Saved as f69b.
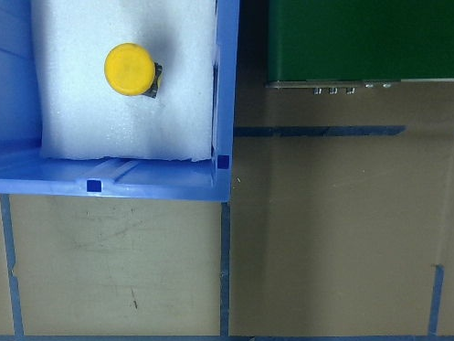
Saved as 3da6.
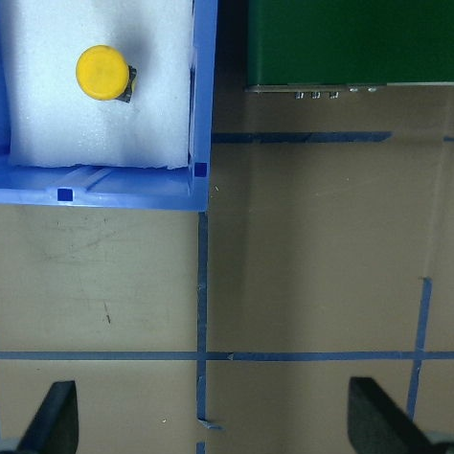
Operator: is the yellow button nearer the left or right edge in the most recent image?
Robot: left
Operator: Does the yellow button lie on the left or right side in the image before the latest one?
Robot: left
